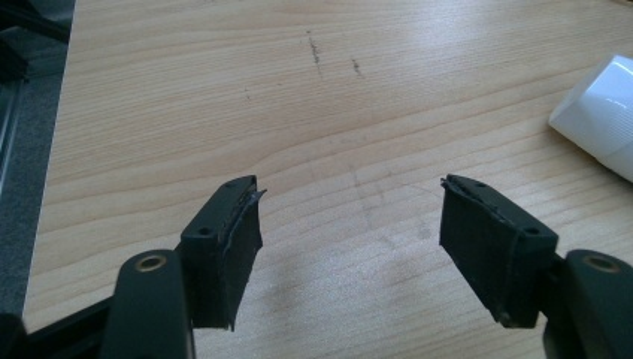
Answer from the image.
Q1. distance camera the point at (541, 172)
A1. 14.7 cm

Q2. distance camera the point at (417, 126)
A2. 16.3 cm

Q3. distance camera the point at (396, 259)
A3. 13.2 cm

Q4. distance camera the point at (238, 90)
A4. 18.2 cm

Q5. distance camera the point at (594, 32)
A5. 18.9 cm

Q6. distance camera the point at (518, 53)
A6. 18.4 cm

